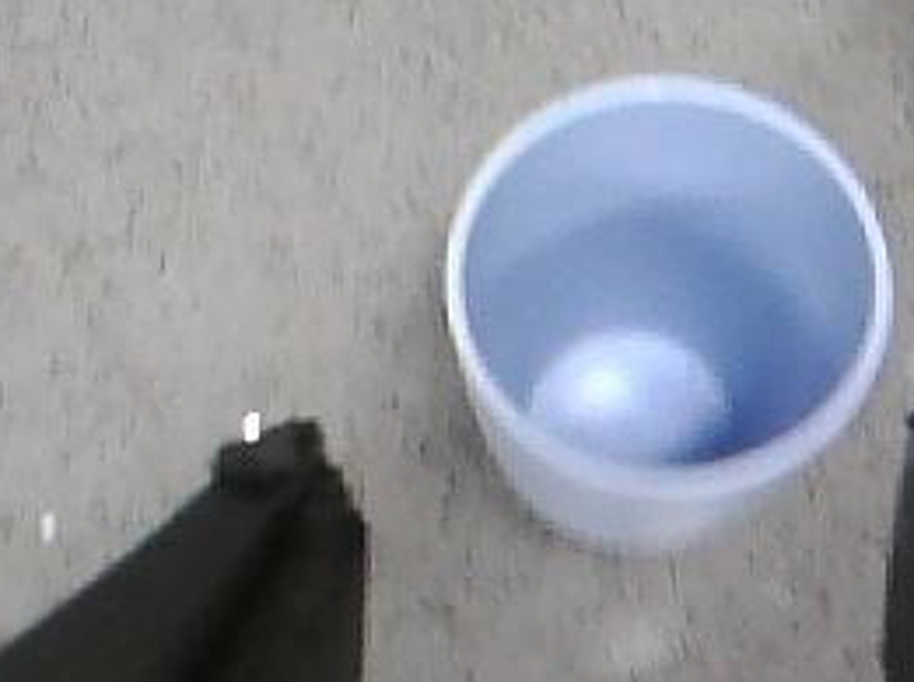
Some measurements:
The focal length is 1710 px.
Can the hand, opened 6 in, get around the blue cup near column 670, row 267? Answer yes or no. Yes.
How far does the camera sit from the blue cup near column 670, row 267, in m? 0.370
